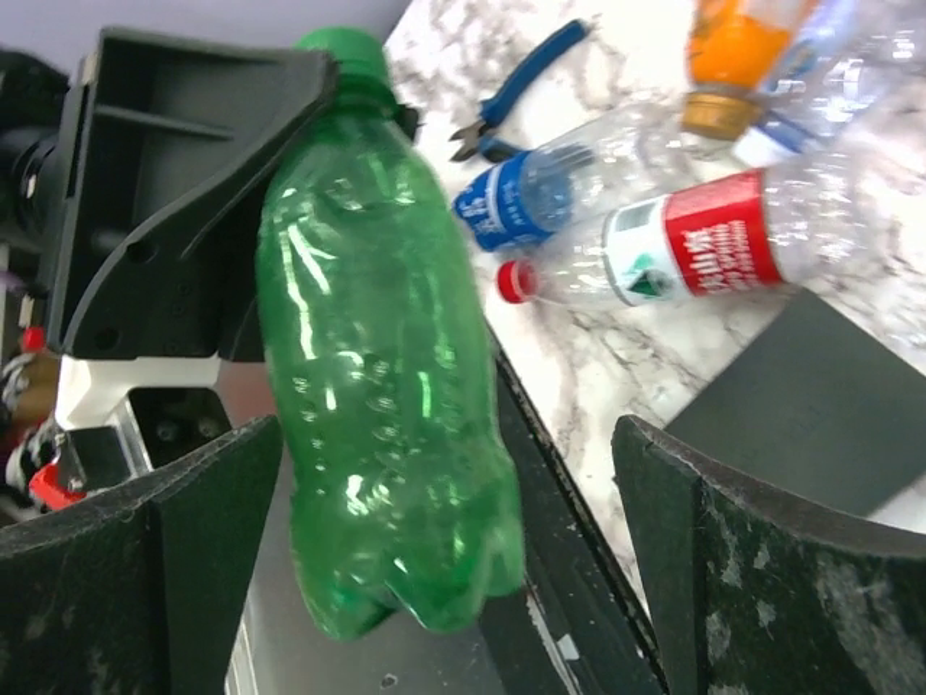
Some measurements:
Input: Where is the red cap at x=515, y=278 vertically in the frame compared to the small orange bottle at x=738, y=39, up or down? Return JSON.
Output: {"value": "down"}
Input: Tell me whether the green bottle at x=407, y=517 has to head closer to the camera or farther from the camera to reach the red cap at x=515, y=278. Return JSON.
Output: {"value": "farther"}
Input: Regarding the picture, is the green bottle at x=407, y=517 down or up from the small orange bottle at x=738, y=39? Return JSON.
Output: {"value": "down"}
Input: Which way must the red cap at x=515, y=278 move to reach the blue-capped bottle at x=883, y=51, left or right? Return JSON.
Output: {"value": "right"}
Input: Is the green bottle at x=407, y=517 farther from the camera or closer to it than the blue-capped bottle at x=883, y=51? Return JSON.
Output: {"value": "closer"}
